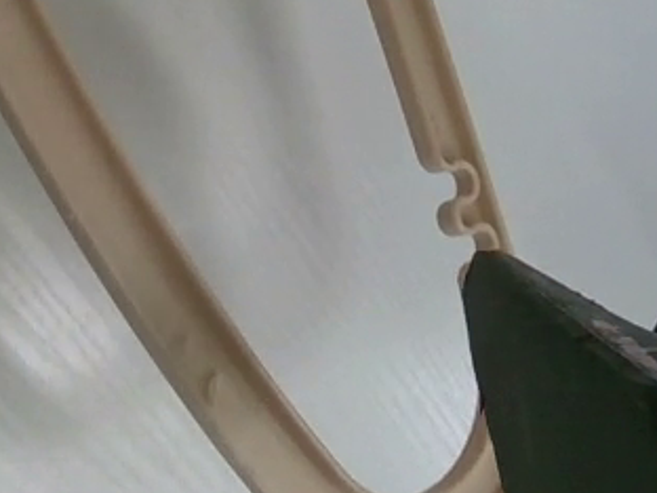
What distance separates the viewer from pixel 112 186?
0.159 meters

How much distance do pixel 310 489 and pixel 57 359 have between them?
0.083m

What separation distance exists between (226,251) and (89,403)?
0.058m

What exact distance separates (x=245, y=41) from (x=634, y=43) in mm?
201

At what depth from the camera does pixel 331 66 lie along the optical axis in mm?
286

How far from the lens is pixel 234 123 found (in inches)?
10.36

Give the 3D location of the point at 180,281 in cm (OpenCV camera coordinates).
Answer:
(-2.8, 0.6, 16.7)

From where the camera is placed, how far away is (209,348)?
0.171 meters

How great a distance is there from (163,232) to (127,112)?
3.39 inches

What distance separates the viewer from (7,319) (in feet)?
0.721

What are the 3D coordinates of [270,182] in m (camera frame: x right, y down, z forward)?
(-0.018, -0.019, 0.272)

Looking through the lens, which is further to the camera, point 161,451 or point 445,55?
point 161,451

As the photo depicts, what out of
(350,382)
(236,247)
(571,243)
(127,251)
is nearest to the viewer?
(127,251)

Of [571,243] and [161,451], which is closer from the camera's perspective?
[161,451]

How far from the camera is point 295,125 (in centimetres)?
27.7

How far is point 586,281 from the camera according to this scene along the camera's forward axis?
1.223 ft

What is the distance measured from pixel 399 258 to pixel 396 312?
1.8cm

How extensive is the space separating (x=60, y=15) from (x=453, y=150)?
0.347 ft

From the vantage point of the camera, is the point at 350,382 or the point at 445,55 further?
the point at 350,382

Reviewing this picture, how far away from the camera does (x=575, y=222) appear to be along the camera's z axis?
1.205 feet

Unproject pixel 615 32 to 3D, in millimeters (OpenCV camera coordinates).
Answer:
(117, -89, 385)

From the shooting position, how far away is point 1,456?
0.220 m

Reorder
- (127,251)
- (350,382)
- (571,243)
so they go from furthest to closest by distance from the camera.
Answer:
(571,243) > (350,382) > (127,251)
